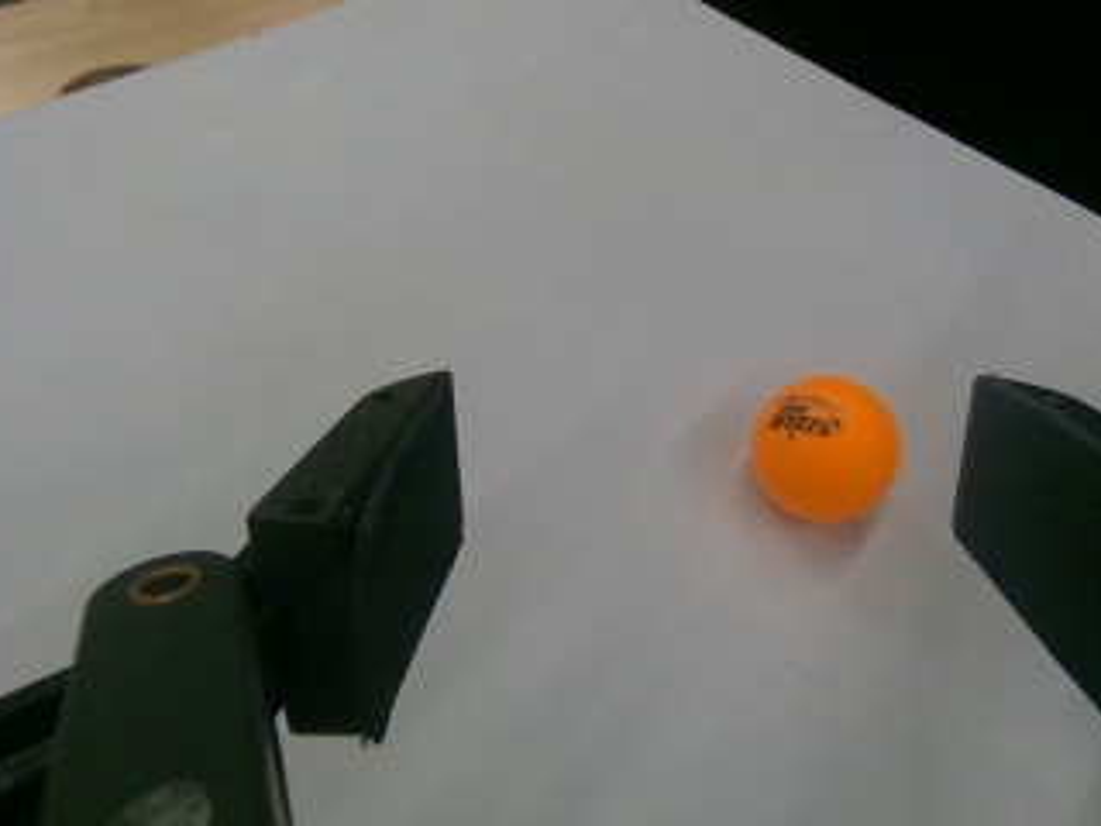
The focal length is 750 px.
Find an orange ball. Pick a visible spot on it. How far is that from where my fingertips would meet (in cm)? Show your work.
Where the fingertips would meet: pixel (699, 426), depth ~ 11.2 cm
Orange ball: pixel (827, 438), depth ~ 18.9 cm
Ahead = object depth - fingertip depth = 18.9 - 11.2 = 7.7 cm
Right of the fingertips ~ 3.9 cm
Down from the fingertips ~ 0.4 cm
Straight-line distance = sqrt(ahead**2 + right**2 + down**2) = sqrt(7.7**2 + 3.9**2 + 0.4**2) = 8.6 cm
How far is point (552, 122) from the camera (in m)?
0.305
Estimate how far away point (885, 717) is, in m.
0.187
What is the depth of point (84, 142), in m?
0.251
